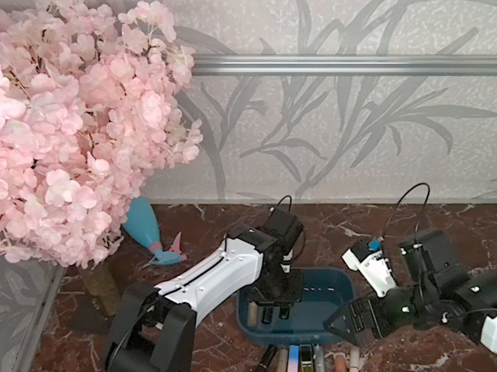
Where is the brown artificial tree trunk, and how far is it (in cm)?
(99, 280), 91.9 cm
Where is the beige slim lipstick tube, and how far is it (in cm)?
(281, 364), 93.7 cm
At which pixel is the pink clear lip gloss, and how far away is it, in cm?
(340, 360), 94.2 cm
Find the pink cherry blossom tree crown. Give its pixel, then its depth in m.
(42, 161), 0.649 m
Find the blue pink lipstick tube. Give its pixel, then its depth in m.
(293, 351), 0.948 m
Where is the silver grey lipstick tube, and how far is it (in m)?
(319, 355), 0.944 m
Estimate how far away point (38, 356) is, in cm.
96.5
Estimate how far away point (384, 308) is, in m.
0.703
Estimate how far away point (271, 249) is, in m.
0.725
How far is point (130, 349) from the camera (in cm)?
56.1
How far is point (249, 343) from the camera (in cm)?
97.6
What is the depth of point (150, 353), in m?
0.566
